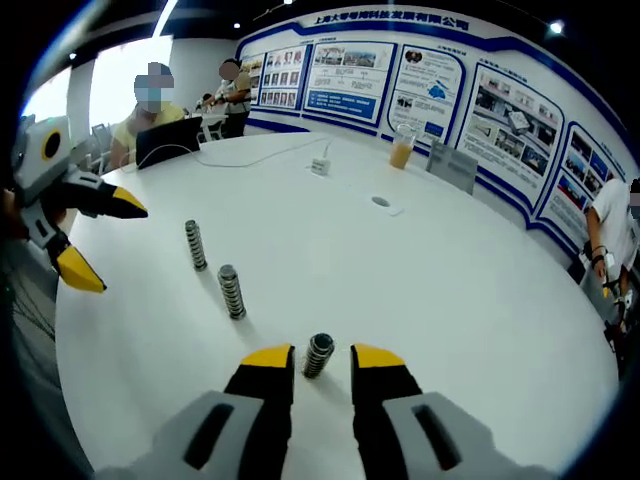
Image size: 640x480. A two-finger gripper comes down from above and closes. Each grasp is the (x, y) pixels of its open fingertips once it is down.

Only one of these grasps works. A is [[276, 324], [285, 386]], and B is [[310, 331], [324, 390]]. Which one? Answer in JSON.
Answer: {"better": "B", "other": "slips"}

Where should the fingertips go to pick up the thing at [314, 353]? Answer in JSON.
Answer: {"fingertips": [[295, 386], [333, 334]]}

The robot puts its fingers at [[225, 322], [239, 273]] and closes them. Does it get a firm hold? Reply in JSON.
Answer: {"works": true}

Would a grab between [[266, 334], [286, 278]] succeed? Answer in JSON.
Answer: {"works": false, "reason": "misses"}

